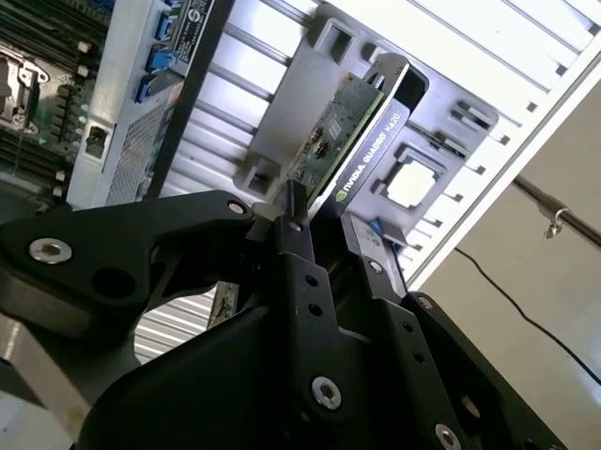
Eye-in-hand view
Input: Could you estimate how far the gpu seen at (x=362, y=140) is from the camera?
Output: 129 mm.
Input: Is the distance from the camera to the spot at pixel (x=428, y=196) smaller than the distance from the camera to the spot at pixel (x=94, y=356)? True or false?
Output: False.
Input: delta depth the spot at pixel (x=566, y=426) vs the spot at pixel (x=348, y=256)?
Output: 1964 mm.
